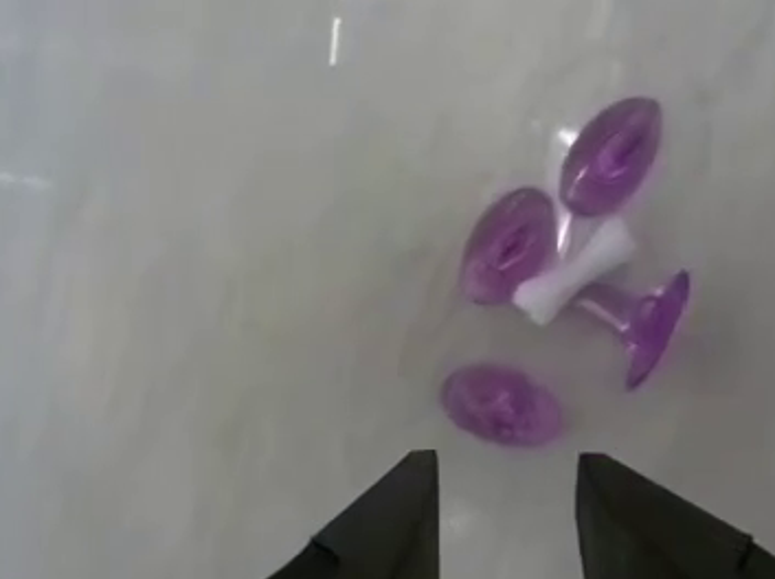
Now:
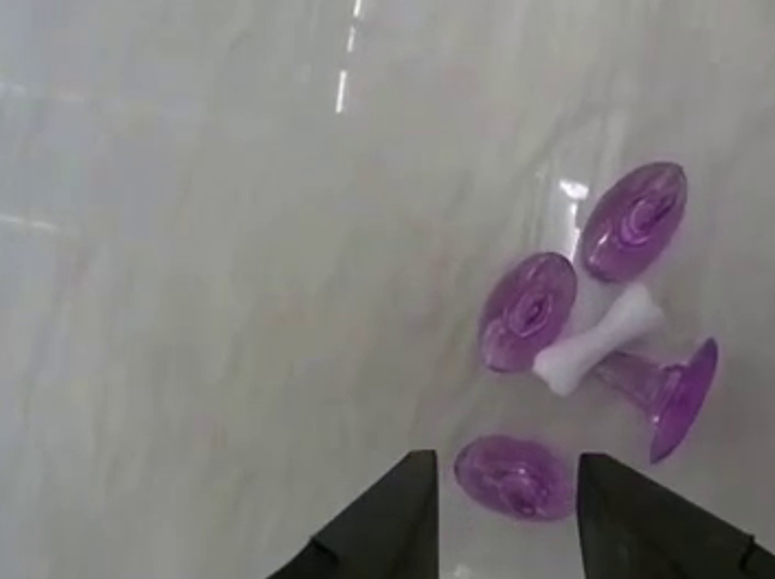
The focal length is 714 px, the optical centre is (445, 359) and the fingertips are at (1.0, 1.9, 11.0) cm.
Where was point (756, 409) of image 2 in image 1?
[728, 337]
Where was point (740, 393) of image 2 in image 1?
[713, 322]
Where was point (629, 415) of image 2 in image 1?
[605, 343]
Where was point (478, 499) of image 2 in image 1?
[464, 426]
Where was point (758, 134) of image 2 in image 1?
[738, 71]
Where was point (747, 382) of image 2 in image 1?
[720, 311]
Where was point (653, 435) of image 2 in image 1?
[628, 362]
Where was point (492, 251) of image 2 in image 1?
[475, 186]
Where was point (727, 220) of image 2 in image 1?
[707, 155]
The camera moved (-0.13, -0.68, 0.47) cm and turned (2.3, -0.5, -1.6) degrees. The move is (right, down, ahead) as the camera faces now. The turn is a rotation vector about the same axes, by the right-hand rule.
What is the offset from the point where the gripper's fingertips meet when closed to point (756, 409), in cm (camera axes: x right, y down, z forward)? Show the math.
Match in image 1: (728, 337)
Lens distortion: small
Corrected for the turn = (728, 337) rotated by (-2.3, 0.5, 1.6) degrees = (735, 374)
Shift in y = 374 - 409 = -35 px
Pixels from centre = 374 - 359 = 15 px
Depth = (focal length * move down - pixels from centre * move ahead) / shift = (714 * (-0.68) - 15 * 0.47) / (-35) = (-485.52 - 7.05) / (-35) = -492.57 / (-35) = 14.1 cm
Right of the camera = (x - centre x) * depth / focal length = (756 - 445) * 14.1 / 714 = 6.1 cm
Down from the camera = (y - centre y) * depth / focal length = (409 - 359) * 14.1 / 714 = 1.0 cm
From the fingertips = (right, down, depth) - fingertips = (6.1, 1.0, 14.1) - (1.0, 1.9, 11.0) = (5.1, -0.9, 3.1) cm
Between the fingers? no
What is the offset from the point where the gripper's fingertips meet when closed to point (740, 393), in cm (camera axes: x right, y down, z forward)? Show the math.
Match in image 1: (713, 322)
Lens distortion: small
Corrected for the turn = (713, 322) rotated by (-2.3, 0.5, 1.6) degrees = (720, 358)
Shift in y = 358 - 393 = -35 px
Pixels from centre = 358 - 359 = -1 px
Depth = (focal length * move down - pixels from centre * move ahead) / shift = (714 * (-0.68) - (-1) * 0.47) / (-35) = (-485.52 - (-0.47)) / (-35) = -485.05 / (-35) = 13.9 cm
Right of the camera = (x - centre x) * depth / focal length = (740 - 445) * 13.9 / 714 = 5.7 cm
Down from the camera = (y - centre y) * depth / focal length = (393 - 359) * 13.9 / 714 = 0.7 cm
From the fingertips = (right, down, depth) - fingertips = (5.7, 0.7, 13.9) - (1.0, 1.9, 11.0) = (4.7, -1.2, 2.9) cm
Between the fingers? no
